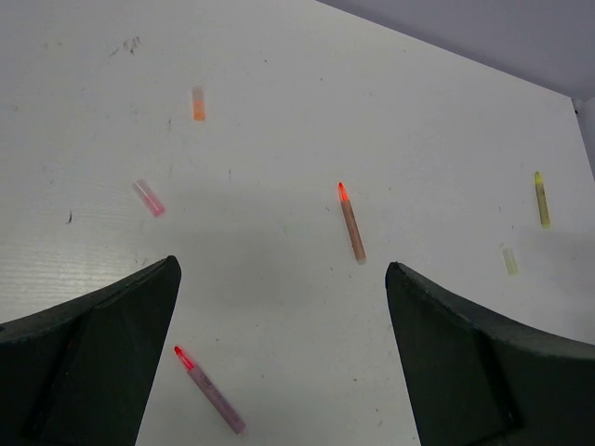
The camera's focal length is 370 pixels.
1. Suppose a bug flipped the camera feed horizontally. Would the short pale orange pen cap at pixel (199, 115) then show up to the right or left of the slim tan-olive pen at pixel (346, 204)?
right
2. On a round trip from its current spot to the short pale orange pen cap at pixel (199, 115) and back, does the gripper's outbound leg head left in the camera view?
yes
